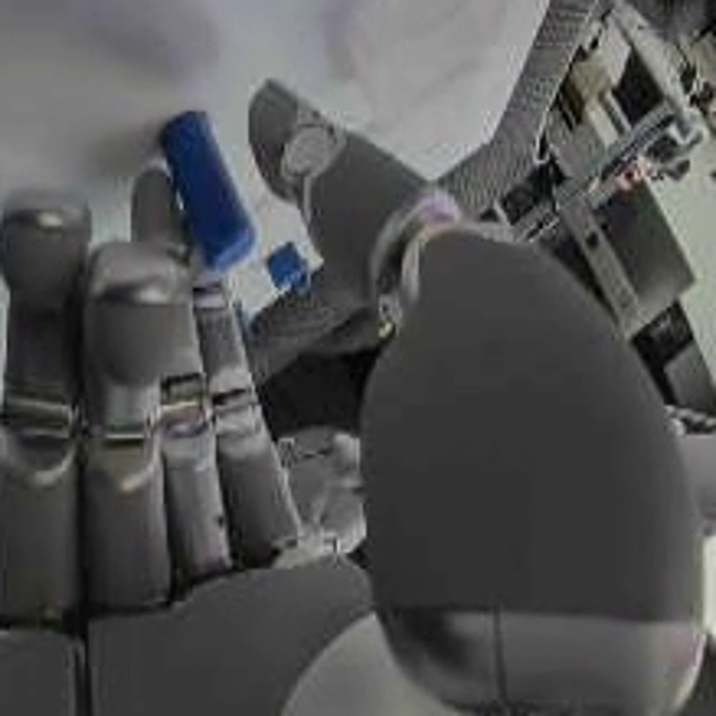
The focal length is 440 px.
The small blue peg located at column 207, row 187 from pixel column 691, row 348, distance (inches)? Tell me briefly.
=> Roughly 142.0 in in a straight line.
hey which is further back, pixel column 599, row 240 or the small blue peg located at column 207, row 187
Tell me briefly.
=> Farther: pixel column 599, row 240
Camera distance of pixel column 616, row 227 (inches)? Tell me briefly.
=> 45.4 in.
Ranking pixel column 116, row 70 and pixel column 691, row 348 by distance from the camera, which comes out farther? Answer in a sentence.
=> Pixel column 691, row 348 is further away.
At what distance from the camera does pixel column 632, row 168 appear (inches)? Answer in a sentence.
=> It's about 47.3 in away.
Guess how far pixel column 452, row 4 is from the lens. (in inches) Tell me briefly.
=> 6.3 in.
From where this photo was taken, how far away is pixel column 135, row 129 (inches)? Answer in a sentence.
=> It's about 4.5 in away.
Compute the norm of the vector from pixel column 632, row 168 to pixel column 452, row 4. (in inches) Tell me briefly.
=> Looks like 54.5 in.
